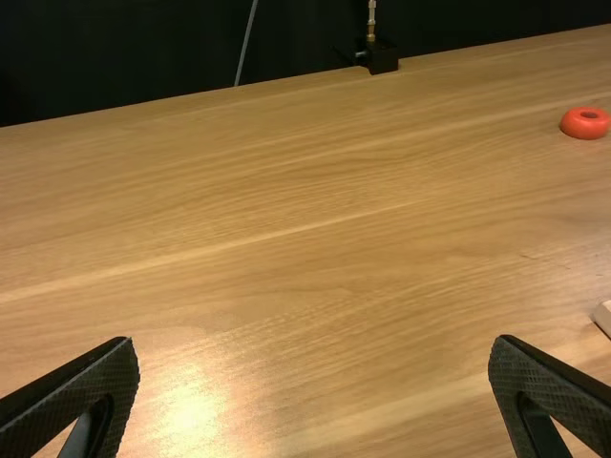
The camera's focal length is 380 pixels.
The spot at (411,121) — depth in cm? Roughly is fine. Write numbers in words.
forty-five centimetres

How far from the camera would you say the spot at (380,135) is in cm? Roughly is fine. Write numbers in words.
forty-three centimetres

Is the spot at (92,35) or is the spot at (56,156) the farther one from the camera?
the spot at (92,35)

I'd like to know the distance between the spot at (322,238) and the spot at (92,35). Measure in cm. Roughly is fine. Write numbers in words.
fifty-two centimetres

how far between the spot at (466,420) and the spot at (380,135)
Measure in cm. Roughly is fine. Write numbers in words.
thirty-one centimetres

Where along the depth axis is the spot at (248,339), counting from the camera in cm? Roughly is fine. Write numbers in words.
twenty-four centimetres

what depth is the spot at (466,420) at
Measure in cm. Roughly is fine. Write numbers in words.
twenty centimetres

